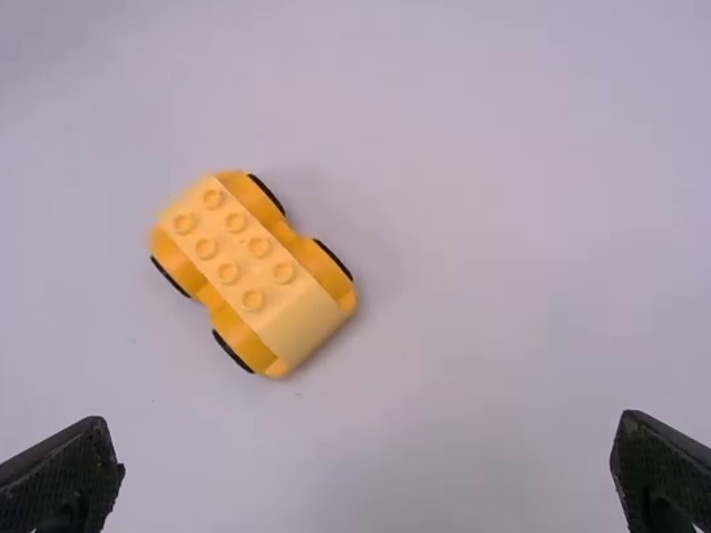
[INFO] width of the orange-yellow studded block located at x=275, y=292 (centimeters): 5.1
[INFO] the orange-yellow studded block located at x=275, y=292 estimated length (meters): 0.087
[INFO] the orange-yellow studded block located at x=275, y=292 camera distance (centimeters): 20.4
